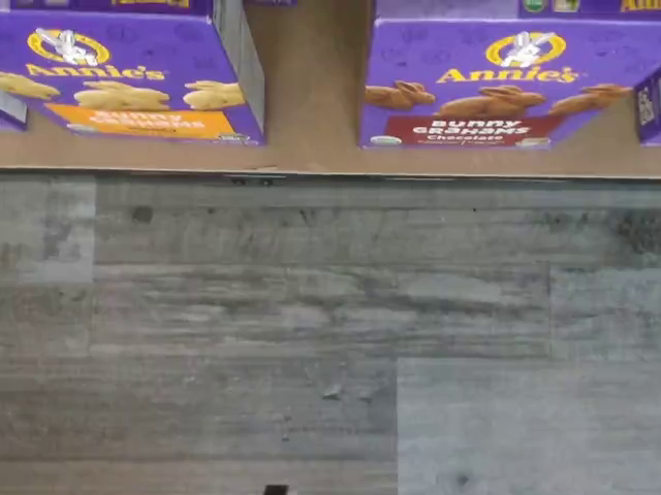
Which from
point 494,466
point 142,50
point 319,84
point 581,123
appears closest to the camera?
point 142,50

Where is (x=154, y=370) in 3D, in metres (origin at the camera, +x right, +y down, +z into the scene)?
(-0.149, 0.090, 0.505)

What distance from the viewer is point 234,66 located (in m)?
0.31

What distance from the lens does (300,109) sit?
451 millimetres

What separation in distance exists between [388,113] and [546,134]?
0.11m

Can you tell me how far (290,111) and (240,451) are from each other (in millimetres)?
269

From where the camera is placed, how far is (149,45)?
0.906 ft

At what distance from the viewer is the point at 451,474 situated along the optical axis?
1.639 ft

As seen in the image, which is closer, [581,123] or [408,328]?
[581,123]

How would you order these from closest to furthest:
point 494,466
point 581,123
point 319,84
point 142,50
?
point 142,50 < point 581,123 < point 319,84 < point 494,466

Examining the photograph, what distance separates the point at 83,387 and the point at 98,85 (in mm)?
275

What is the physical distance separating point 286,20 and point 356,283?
0.683 feet

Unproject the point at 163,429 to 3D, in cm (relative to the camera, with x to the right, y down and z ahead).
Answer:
(-14.1, 13.7, 50.2)

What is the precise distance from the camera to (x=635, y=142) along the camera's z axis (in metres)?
0.45

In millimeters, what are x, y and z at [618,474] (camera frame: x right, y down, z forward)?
(222, 172, 500)

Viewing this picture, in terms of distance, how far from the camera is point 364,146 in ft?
1.46

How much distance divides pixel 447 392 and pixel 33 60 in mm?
372

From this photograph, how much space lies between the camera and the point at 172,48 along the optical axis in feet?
0.92

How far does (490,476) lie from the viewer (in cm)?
50.0

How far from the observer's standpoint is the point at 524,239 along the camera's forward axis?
51.4 cm

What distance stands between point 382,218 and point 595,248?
0.18 m

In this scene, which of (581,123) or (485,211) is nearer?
(581,123)

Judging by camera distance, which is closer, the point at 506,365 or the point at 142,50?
the point at 142,50
